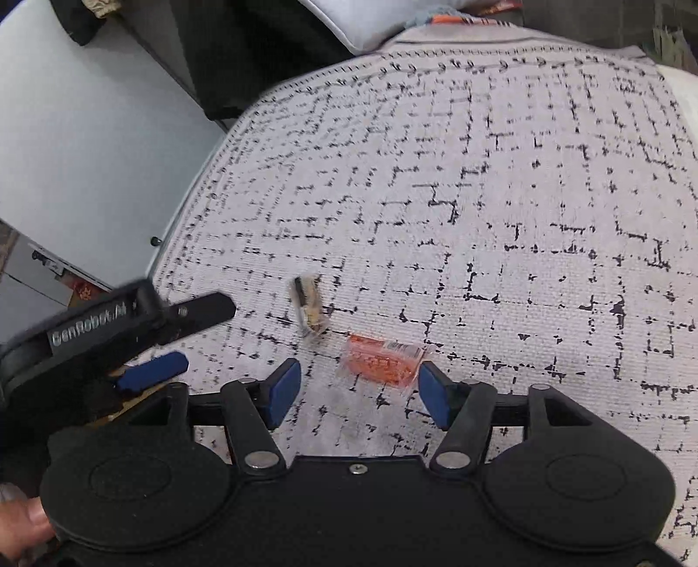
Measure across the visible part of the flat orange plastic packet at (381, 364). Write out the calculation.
True size: about 3.1 cm
Opposite edges: (377, 383), (387, 340)
Size in pixels = sqrt((387 - 377)^2 + (383 - 340)^2) = 44 px
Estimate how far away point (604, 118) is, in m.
0.200
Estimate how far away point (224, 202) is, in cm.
39.7
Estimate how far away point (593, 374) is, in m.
0.150
